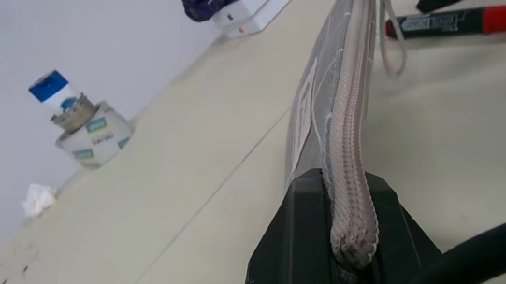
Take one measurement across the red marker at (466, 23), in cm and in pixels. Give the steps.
Physical span ≈ 1.8 cm
Endpoints: (465, 10), (467, 35)
Span in pixels = √((467 − 465)² + (35 − 10)²) = 25 px
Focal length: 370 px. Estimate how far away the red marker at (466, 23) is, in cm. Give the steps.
Distance = focal length × physical span / span in pixels = 370 × 1.8 / 25 = 26.6 cm
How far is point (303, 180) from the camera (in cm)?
7.8
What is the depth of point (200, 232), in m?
0.276
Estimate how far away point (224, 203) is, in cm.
28.8
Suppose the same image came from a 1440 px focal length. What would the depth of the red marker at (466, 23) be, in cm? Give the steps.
Distance = focal length × physical span / span in pixels = 1440 × 1.8 / 25 = 103.7 cm
